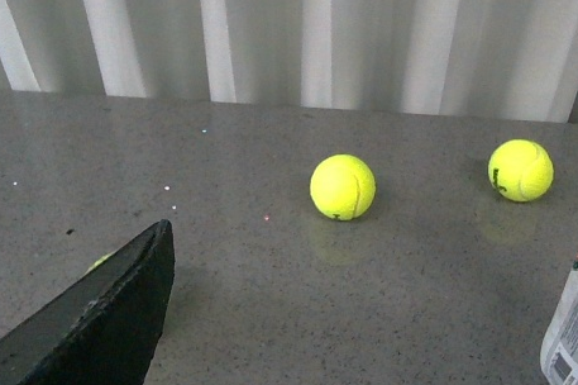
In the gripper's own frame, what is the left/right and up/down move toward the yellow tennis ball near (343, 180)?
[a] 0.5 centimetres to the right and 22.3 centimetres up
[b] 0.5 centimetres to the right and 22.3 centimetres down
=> b
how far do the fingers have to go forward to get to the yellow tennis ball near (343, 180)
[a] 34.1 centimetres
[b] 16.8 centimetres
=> a
